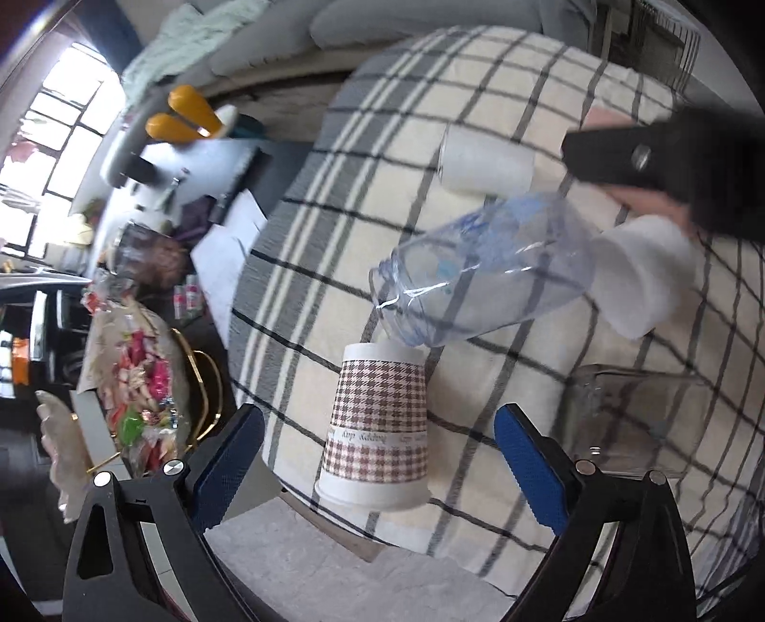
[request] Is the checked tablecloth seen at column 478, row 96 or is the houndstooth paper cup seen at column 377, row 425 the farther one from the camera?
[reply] The farther one is the checked tablecloth.
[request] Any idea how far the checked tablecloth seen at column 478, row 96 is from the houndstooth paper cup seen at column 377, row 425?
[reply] They're about 301 mm apart.
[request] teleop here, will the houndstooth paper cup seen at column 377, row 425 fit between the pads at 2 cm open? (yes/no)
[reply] no
